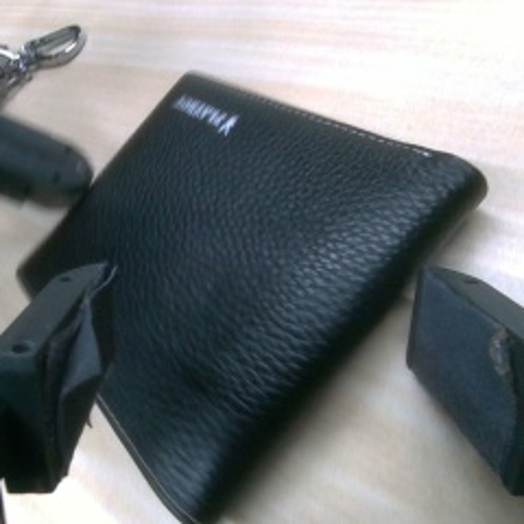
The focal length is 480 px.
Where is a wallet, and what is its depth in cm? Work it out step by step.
Location: (265, 215)
Endpoints: (103, 410), (341, 124)
Size in the image = √((341 - 103)² + (410 - 124)²) = 372 px
Actual size ≈ 9.8 cm
Depth = focal length · actual size / size in the image = 480 · 9.8 / 372 = 12.6 cm
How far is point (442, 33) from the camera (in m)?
0.141
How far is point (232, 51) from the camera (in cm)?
18.5
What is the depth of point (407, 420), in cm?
10.5
